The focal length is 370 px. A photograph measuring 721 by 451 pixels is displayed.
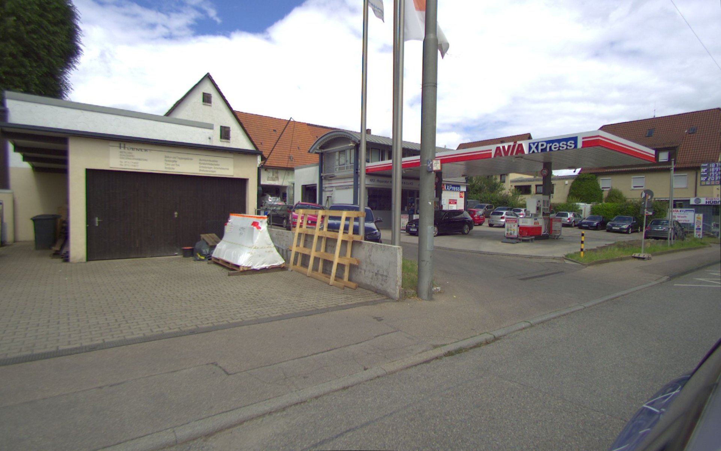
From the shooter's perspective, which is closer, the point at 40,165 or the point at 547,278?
the point at 547,278

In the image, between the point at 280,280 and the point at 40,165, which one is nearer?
the point at 280,280

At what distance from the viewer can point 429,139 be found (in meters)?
6.66

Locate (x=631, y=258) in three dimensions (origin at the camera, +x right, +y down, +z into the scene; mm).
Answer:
(10372, 1352, 14038)

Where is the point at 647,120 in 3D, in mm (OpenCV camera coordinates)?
(36457, -12125, 46544)

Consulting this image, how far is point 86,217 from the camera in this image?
10101 millimetres

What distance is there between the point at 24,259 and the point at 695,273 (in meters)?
19.4

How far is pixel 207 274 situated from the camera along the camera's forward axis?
8599 mm

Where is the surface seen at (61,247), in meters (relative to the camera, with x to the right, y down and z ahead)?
(-8.80, 0.75, 11.13)

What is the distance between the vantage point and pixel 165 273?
859 cm

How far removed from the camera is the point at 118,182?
1074 cm

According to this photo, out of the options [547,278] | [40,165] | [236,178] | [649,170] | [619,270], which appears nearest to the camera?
[547,278]

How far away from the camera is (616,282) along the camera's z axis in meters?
9.32

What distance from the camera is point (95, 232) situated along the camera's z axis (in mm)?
10400

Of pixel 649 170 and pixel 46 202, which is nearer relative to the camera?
pixel 46 202

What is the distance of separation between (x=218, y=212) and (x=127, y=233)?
2704mm

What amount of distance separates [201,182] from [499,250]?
11.1m

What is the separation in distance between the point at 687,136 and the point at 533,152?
129 feet

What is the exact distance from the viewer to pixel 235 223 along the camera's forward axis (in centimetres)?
993

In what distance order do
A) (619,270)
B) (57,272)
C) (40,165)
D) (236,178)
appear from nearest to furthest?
(57,272) < (619,270) < (236,178) < (40,165)

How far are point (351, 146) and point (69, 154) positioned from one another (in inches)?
752

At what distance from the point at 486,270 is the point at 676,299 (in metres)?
4.03

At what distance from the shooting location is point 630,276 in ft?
33.5
